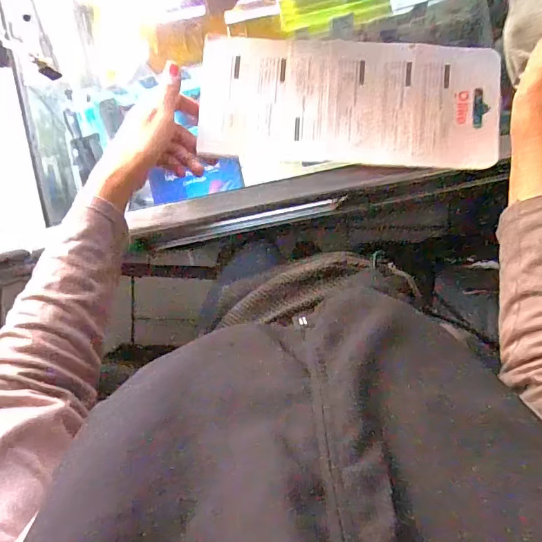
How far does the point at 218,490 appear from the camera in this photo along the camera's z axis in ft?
0.621

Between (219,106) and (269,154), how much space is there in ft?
0.238

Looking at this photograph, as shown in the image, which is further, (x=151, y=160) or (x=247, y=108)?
(x=247, y=108)

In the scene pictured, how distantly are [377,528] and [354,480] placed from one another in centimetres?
2.5

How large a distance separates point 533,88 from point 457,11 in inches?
10.69

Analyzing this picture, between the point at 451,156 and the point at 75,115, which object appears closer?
the point at 451,156

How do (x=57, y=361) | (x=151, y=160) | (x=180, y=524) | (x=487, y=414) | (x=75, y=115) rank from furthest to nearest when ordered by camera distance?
(x=75, y=115)
(x=151, y=160)
(x=57, y=361)
(x=487, y=414)
(x=180, y=524)

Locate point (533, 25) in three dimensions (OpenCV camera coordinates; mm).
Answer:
(226, -212, 396)

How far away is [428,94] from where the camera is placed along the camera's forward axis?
1.577ft

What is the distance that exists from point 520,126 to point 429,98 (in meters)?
0.108

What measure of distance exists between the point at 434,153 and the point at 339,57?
14.2 cm

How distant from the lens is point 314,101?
0.484 metres

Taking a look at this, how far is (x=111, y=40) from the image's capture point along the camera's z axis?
0.871m

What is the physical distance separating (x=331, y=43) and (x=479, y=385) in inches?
15.16

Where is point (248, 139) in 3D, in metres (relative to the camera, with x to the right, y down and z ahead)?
(-0.024, -0.141, 0.495)

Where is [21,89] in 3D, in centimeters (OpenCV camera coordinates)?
(-28.9, -21.0, 53.1)

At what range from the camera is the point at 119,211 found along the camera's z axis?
1.394 feet

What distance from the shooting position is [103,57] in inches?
34.29

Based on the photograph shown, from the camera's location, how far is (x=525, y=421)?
229 mm

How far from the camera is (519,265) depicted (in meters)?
0.394

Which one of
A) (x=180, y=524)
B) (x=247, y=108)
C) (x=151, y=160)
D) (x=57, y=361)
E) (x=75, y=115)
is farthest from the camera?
(x=75, y=115)

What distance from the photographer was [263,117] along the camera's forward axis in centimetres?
48.9
